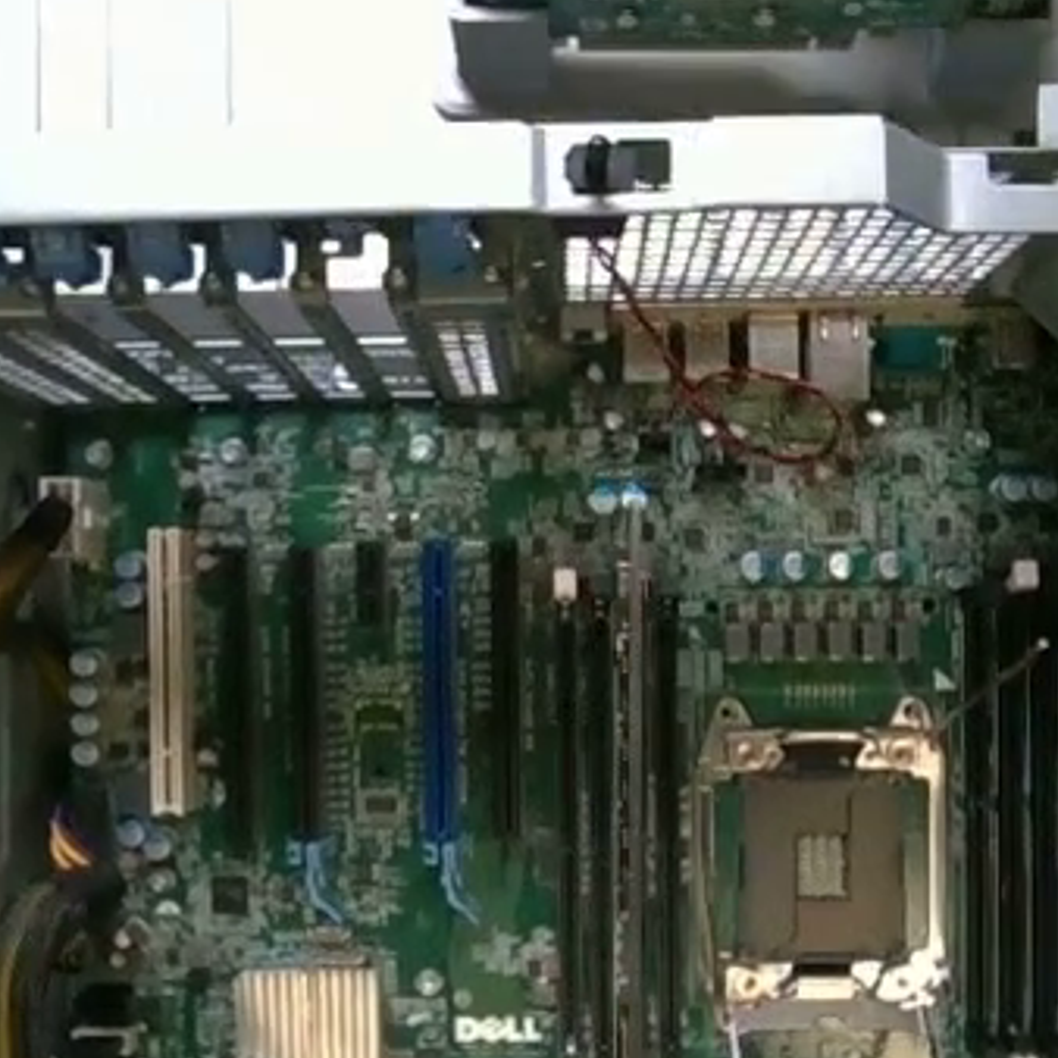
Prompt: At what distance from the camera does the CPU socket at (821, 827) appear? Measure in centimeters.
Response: The camera is 38.0cm from the CPU socket at (821, 827).

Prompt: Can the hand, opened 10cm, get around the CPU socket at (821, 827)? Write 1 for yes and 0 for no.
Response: 1

